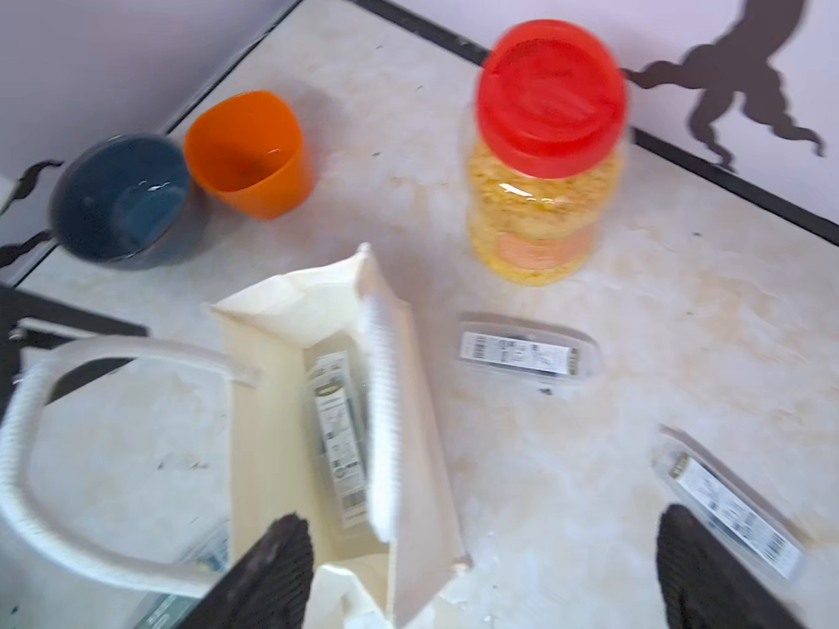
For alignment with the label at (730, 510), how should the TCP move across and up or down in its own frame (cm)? 20.8 right and 25.2 down
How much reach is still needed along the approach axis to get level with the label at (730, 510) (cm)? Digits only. 21.0
